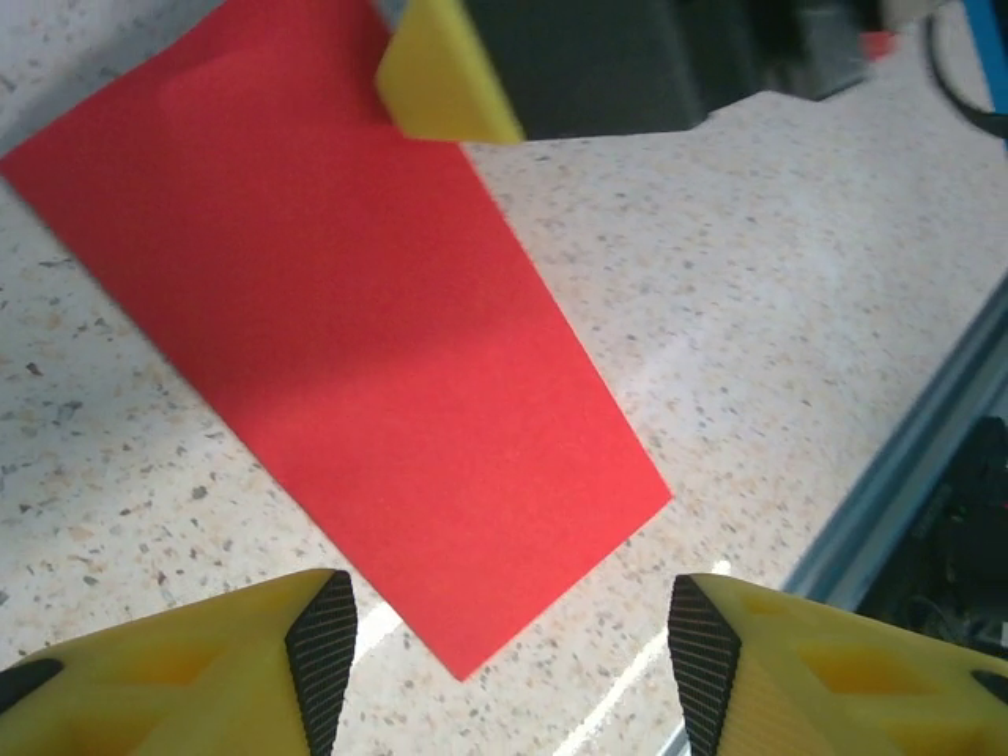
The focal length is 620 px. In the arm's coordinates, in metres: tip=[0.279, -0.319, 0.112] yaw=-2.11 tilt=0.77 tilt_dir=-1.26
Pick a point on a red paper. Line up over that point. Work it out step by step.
Red paper: at (323, 266)
Spot straight below the gripper: (327, 517)
Error right in the image: about -0.003 m
Error up in the image: about 0.074 m
Image right, in the arm's axes = (cos(yaw), sin(yaw)) = (cos(-2.11), sin(-2.11)) = (-0.513, -0.858)
Image up, in the arm's axes = (-sin(yaw), cos(yaw)) = (0.858, -0.513)
Move = error right * image right + error up * image up = -0.003 * (-0.513, -0.858) + 0.074 * (0.858, -0.513) = (0.065, -0.035) m
Target = tip + move = (0.279, -0.319) + (0.065, -0.035) = (0.344, -0.354) m
Length of the move = sqrt(0.065^2 + (-0.035)^2) = 0.074 m
Lined up before moving (within 0.02 m)? 0.074 >= 0.02, so no
